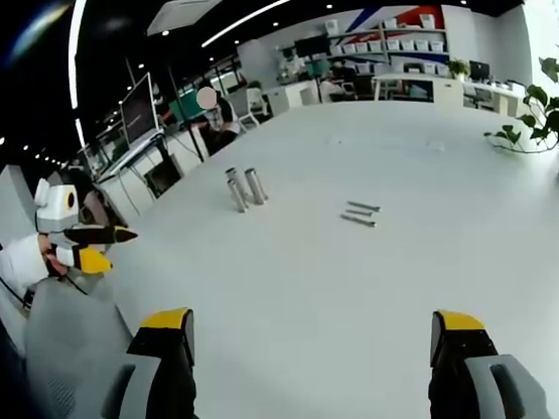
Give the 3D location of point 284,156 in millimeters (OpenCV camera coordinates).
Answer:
(11, -134, 533)

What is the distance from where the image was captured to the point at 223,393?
14.1 centimetres

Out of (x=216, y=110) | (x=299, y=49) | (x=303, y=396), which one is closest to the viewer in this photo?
(x=303, y=396)

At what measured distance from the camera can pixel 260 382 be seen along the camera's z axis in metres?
0.14

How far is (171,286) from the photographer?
0.28 metres

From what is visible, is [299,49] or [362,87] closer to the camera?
[299,49]

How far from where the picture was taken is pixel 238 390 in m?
0.14

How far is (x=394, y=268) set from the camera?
0.651 ft

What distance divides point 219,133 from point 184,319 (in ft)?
8.42

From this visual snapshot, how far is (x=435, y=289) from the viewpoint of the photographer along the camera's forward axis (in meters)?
0.16

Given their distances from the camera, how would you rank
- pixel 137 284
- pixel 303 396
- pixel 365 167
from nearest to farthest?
pixel 303 396, pixel 137 284, pixel 365 167

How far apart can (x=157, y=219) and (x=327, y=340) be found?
49.1 cm

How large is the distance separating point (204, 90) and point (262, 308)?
82.91 inches

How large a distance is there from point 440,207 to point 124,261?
24.07 inches

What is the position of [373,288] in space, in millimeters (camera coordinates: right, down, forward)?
(93, 80, 190)

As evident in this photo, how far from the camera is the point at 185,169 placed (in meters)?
2.17

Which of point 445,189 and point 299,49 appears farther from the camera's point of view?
point 299,49

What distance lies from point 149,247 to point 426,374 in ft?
1.61

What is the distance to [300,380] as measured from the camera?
13.9cm

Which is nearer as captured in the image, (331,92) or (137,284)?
(137,284)

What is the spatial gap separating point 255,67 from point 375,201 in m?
6.30

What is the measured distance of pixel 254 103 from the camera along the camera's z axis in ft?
10.64

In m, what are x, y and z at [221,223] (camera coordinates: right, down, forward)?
(-0.105, 0.024, 0.373)
